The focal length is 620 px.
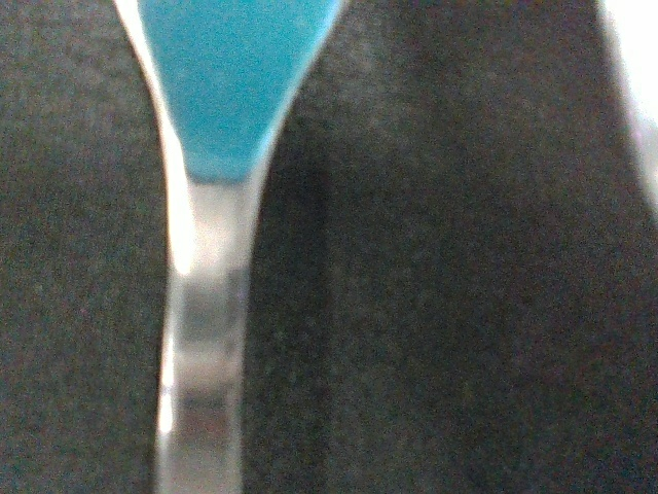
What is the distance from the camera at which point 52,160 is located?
0.188ft

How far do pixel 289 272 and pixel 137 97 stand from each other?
21 mm

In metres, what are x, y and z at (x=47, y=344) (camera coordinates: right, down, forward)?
(-0.026, 0.009, 0.057)

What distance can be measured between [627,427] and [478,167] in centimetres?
2.7

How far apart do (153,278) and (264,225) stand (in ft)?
0.037

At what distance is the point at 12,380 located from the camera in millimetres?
57

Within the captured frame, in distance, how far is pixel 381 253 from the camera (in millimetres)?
57

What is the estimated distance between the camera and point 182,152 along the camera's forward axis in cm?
5.6

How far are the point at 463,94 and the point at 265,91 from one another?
1.8 centimetres

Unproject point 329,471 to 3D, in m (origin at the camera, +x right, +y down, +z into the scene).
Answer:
(0.000, 0.020, 0.057)

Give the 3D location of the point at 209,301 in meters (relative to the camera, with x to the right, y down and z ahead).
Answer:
(-0.011, 0.005, 0.057)

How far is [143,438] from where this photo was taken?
0.057 meters

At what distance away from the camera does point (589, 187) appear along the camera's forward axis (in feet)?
0.185

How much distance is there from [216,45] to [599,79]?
3.4 centimetres

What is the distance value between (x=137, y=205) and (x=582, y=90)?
4.1cm

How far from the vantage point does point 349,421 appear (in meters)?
0.057

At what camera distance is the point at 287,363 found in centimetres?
5.7

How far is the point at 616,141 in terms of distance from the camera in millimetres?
56
